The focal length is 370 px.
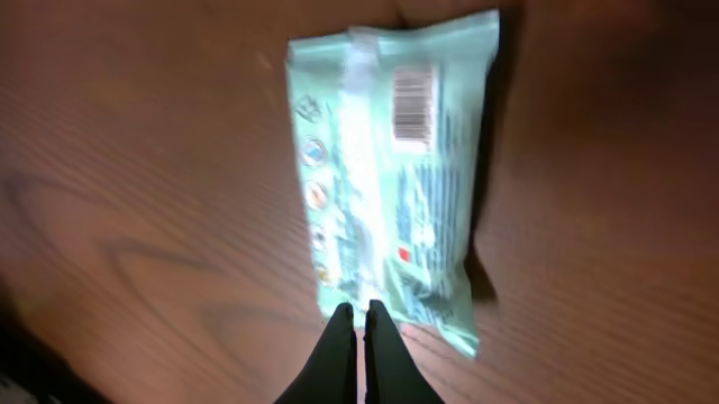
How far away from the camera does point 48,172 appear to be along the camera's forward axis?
0.873ft

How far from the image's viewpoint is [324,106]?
0.15m

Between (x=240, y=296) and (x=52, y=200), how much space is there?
17.7 centimetres

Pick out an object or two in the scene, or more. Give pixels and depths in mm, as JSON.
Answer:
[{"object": "mint packet", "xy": [387, 168], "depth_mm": 139}]

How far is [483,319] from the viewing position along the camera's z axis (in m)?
0.17

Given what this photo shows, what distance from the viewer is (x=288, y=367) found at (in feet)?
0.74

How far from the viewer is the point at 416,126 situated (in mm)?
128

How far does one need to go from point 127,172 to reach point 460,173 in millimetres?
211

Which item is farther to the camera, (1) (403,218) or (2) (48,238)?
(2) (48,238)

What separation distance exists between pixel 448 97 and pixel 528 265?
0.08 meters

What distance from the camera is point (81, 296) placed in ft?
0.97

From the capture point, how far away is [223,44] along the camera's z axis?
181mm

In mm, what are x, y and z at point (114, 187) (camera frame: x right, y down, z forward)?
(-162, -8, 242)

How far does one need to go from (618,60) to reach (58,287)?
40.5cm

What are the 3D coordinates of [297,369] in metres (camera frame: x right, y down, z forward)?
(-0.036, 0.104, 0.222)

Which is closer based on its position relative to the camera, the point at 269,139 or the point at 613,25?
the point at 613,25

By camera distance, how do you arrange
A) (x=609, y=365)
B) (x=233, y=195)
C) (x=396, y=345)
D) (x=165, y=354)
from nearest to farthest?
(x=396, y=345), (x=609, y=365), (x=233, y=195), (x=165, y=354)

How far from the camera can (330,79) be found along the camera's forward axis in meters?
0.14
